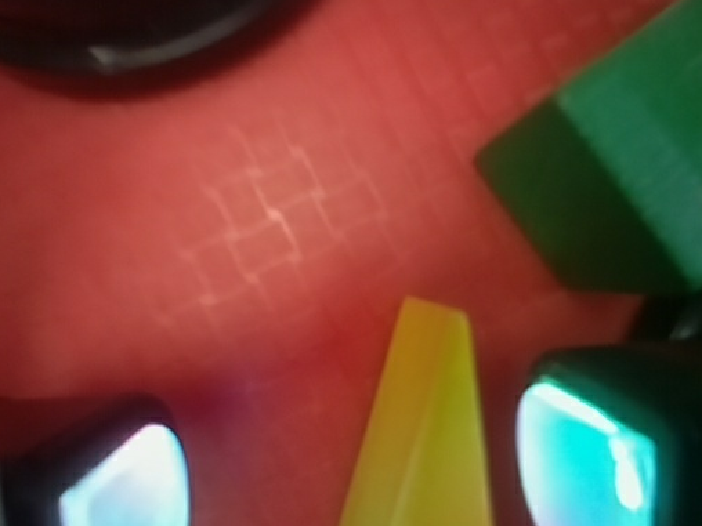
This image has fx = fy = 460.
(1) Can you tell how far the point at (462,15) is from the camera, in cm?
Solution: About 8 cm.
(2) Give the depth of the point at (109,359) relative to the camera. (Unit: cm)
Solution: About 8 cm.
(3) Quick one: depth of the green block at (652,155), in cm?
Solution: About 5 cm.
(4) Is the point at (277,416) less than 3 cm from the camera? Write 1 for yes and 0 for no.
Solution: 0
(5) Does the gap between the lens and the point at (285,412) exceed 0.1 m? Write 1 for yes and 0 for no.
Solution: 0
